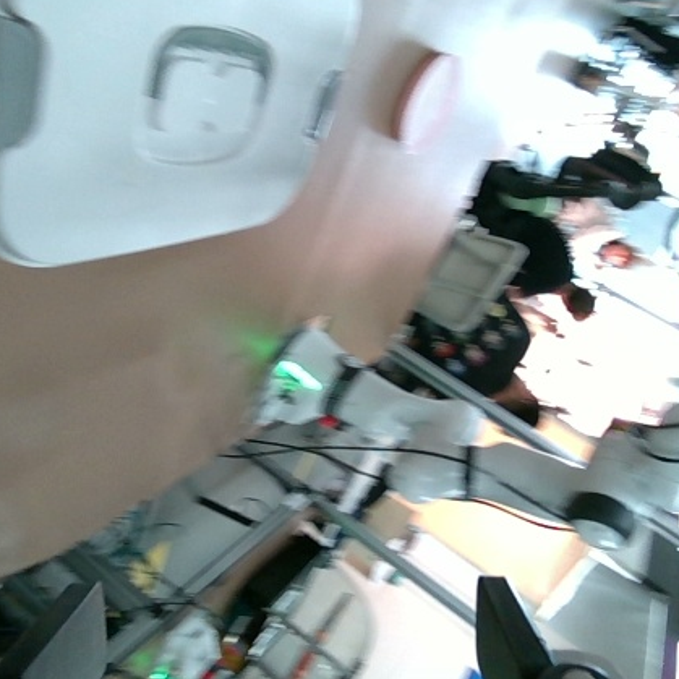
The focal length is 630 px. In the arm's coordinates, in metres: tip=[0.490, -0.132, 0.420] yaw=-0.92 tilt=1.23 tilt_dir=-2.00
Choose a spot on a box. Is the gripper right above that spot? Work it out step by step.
Box: pixel (135, 86)
Spot straight below the gripper: left of the picture
Offset right in the picture ≈ 0.174 m
Offset up in the picture ≈ -0.081 m
Picture right, in the arm's axes = (cos(yaw), sin(yaw)) = (cos(-0.92), sin(-0.92)) = (0.606, -0.796)
Picture up, in the arm's axes = (-sin(yaw), cos(yaw)) = (0.796, 0.606)
Move = offset right × picture right + offset up × picture up = 0.174 × (0.606, -0.796) + (-0.081) × (0.796, 0.606) = (0.041, -0.188) m
Goal = tip + move = (0.490, -0.132) + (0.041, -0.188) = (0.531, -0.320) m
Distance to move = √(0.041² + (-0.188)²) = 0.192 m
Lined up (within 0.02 m)? 0.192 ≥ 0.02, so no
